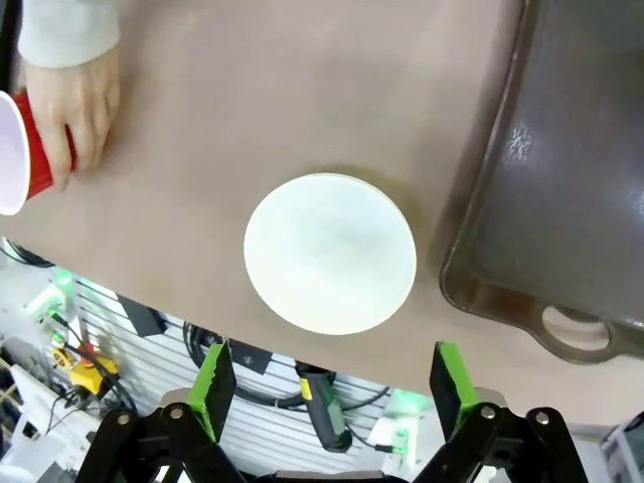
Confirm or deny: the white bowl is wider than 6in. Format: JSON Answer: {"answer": false}
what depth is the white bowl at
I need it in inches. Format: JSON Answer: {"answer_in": 9.4}
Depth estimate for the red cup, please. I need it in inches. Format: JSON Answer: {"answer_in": 7.7}
